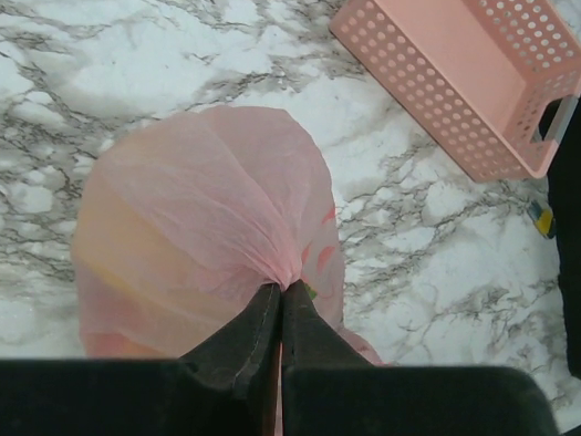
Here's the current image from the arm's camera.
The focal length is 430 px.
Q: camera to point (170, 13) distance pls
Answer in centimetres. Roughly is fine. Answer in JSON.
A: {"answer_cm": 40}
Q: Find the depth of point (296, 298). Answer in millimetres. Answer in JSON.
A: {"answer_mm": 121}
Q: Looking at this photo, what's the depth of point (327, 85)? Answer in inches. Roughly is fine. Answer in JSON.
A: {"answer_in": 18}
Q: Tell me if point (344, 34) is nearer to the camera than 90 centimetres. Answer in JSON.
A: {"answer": true}
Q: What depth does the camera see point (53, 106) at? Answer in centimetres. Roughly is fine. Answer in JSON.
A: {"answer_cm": 35}
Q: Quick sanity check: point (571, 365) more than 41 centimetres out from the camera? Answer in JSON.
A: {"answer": true}
